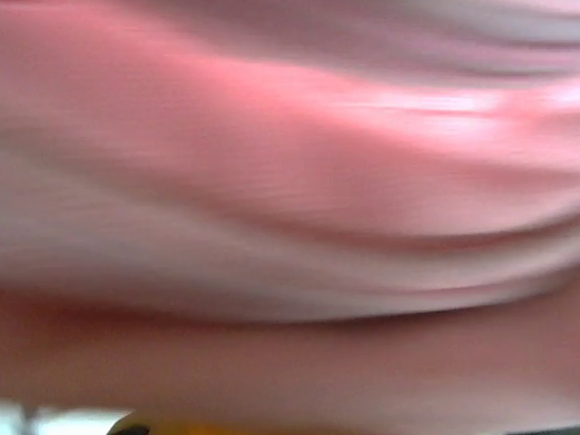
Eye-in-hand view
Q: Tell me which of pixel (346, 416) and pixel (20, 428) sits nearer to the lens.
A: The nearer one is pixel (346, 416).
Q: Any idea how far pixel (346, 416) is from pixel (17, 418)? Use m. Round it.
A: 0.11 m or so.
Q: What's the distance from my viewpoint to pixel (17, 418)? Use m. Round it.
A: 0.13 m, roughly.
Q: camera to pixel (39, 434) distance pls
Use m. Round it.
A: Depth: 0.13 m.
